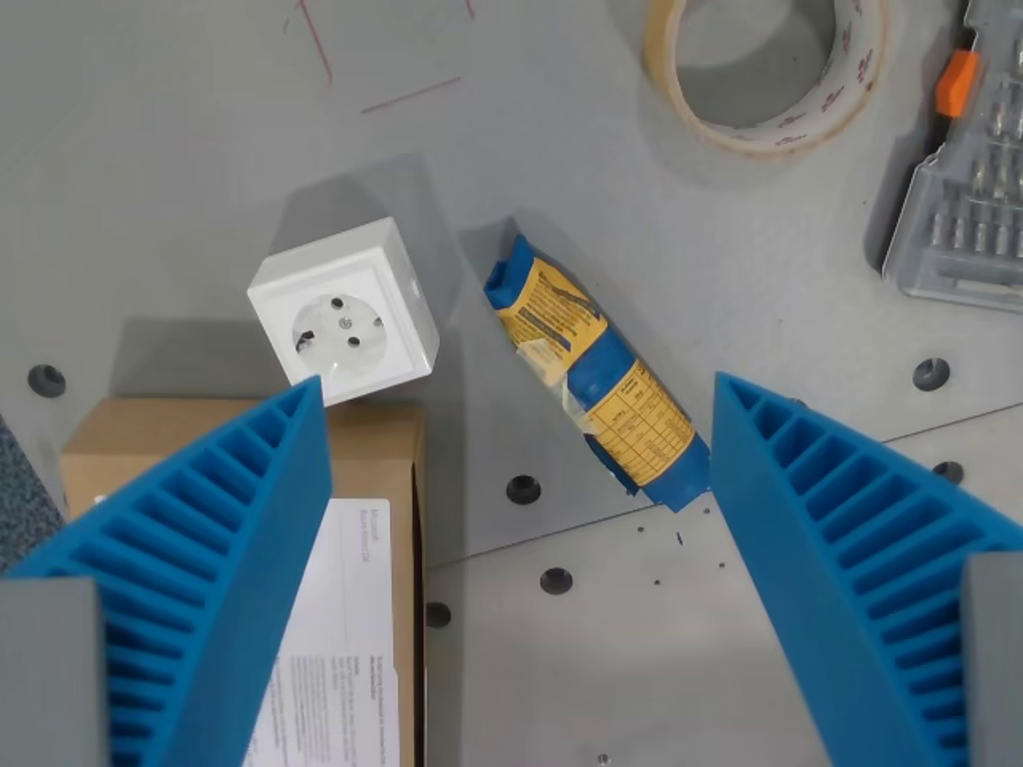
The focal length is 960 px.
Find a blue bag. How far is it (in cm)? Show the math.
Position in the image: (595, 374)
Opposite edges: (505, 259), (692, 500)
Apparent span = sqrt((692 - 505)^2 + (500 - 259)^2) = 305 px
Actual span ≈ 14.9 cm
Depth = focal length * actual span / apparent span = 960 * 14.9 / 305 = 46.9 cm
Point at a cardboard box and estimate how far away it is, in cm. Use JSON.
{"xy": [144, 427], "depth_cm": 44.6}
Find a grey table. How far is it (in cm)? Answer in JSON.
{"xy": [192, 174], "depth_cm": 42.6}
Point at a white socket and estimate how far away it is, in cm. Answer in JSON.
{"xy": [344, 317], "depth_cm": 42.3}
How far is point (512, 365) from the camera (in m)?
0.470
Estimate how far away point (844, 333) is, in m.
0.467
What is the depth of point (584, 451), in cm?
49.2
